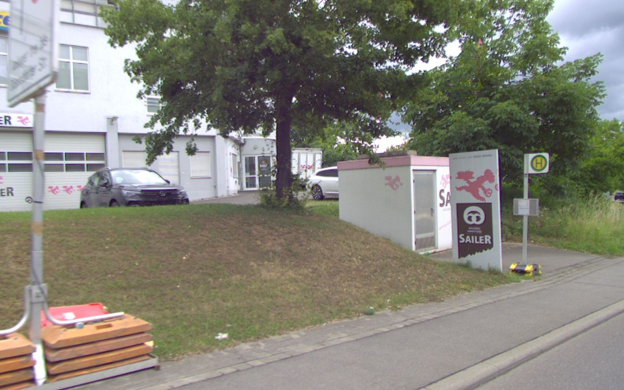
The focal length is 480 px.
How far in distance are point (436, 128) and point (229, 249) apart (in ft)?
42.3

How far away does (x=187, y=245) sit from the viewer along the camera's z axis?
7050mm

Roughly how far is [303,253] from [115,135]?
1769 cm

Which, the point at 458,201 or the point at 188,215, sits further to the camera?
the point at 458,201

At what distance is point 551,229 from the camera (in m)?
16.9

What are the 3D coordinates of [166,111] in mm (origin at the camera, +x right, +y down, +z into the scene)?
(-3136, -1726, 10024)

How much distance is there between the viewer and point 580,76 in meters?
19.6

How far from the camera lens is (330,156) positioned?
42.9m

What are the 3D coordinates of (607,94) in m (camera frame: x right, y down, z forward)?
(11.07, -3.64, 19.63)

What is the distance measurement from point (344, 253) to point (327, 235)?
0.64 metres

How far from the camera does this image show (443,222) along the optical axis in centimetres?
1454

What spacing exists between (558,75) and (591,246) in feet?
20.3

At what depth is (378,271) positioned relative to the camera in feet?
27.4

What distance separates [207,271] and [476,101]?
1406 cm

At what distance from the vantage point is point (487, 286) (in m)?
8.85

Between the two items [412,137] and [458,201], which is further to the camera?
[412,137]

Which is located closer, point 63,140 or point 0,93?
point 0,93

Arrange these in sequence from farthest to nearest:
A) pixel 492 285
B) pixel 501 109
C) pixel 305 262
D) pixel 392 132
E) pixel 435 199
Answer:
pixel 501 109, pixel 435 199, pixel 392 132, pixel 492 285, pixel 305 262

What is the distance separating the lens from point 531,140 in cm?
2088

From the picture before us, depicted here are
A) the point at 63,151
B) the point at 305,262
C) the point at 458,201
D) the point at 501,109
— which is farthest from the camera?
the point at 63,151

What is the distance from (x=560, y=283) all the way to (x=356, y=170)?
251 inches

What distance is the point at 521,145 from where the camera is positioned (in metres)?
18.3

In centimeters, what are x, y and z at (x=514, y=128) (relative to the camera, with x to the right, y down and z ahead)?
(710, -227, 1801)
